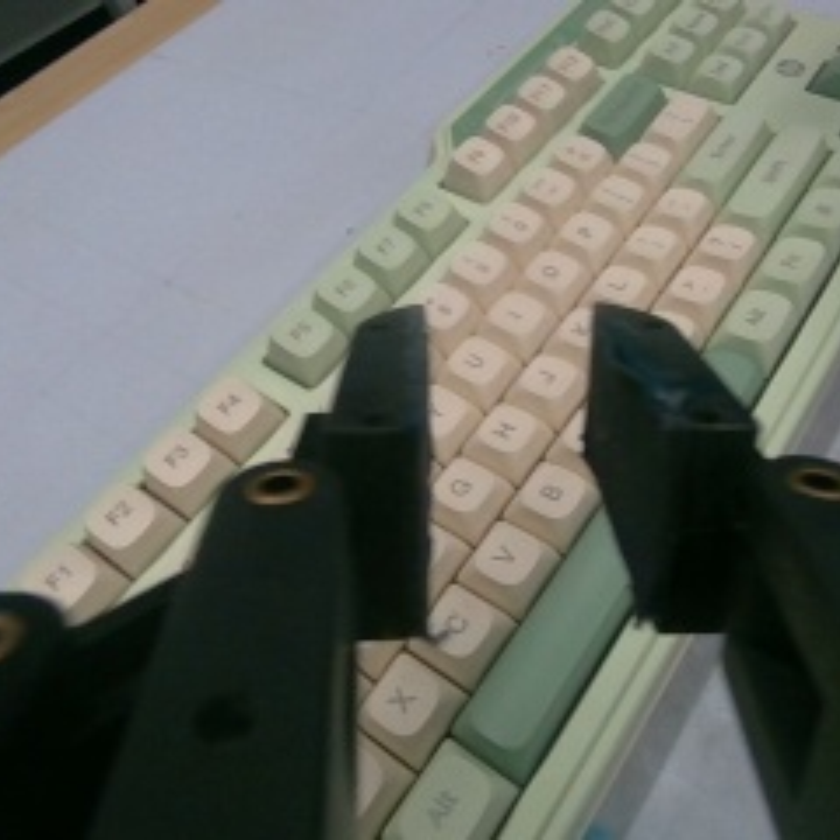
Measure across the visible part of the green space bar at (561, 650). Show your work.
Real size ≈ 1.8 cm
Endpoints: (521, 623), (594, 672)
Apparent size = √((594 − 521)² + (672 − 623)²) = 88 px
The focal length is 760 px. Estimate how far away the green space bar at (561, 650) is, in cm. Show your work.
Depth = focal length × real size / apparent size = 760 × 1.8 / 88 = 15.5 cm
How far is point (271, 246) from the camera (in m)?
0.295
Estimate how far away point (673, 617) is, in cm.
8.7
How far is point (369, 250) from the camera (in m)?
0.224
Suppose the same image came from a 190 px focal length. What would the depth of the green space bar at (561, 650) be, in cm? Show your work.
Depth = focal length × real size / apparent size = 190 × 1.8 / 88 = 3.9 cm
